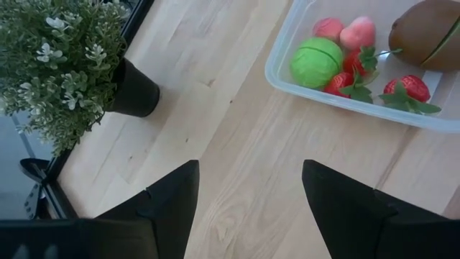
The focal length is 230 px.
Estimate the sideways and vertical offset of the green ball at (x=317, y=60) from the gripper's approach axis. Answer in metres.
Aligning the claw with the green ball at (x=317, y=60) in gripper coordinates takes 0.072 metres right and 0.044 metres up.

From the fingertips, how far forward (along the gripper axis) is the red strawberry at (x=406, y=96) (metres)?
About 0.089 metres, forward only.

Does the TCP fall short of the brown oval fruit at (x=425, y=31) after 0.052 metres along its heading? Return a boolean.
true

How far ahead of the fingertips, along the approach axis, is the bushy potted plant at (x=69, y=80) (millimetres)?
Close to 137 millimetres.

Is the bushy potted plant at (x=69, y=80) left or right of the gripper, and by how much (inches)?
Roughly 6.8 inches left.

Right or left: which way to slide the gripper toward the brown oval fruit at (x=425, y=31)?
From what I can see, right.

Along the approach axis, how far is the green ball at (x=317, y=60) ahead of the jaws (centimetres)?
13.7 centimetres in the pointing direction.

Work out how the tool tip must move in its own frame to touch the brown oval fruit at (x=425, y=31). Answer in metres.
Go 0.140 metres right, 0.068 metres up and 0.099 metres forward.

